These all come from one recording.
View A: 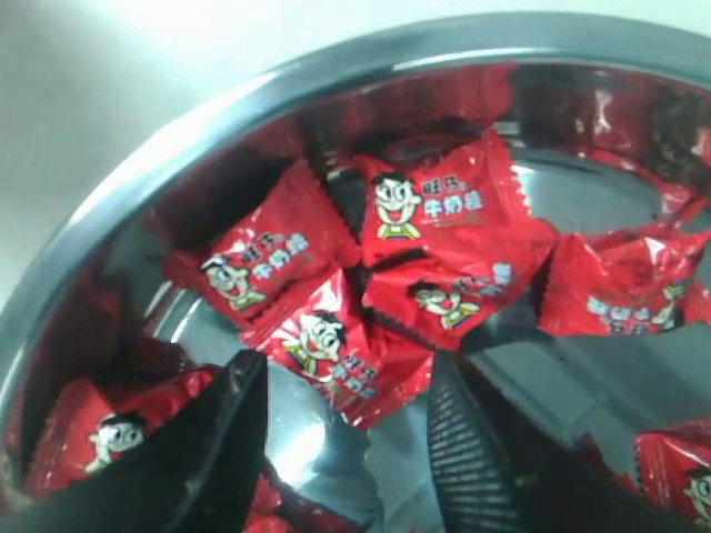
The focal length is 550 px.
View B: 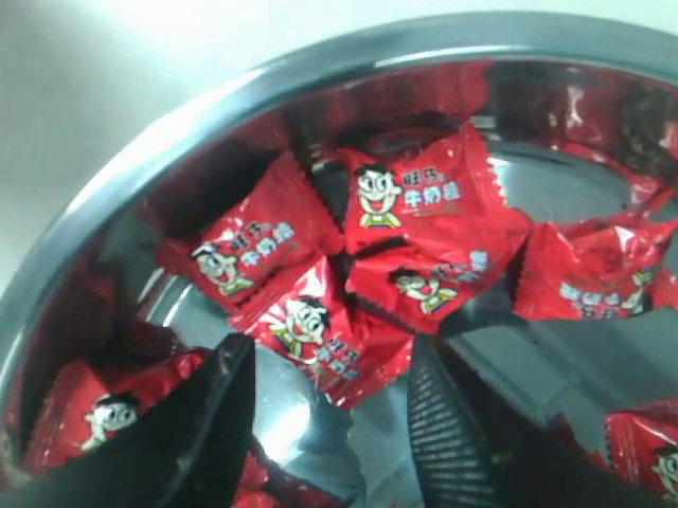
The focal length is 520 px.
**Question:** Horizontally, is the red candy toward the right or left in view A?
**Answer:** Right

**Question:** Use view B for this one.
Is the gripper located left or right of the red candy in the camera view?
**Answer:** Left

